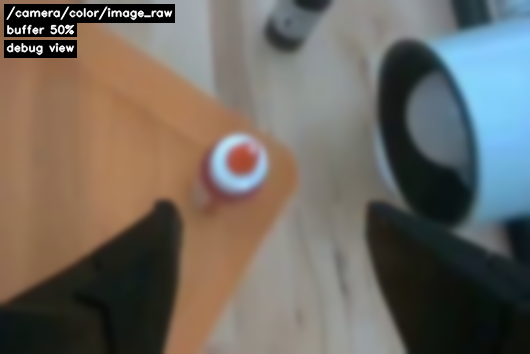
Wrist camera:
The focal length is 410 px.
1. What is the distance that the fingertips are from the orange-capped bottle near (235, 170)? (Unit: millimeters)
roughly 88 mm
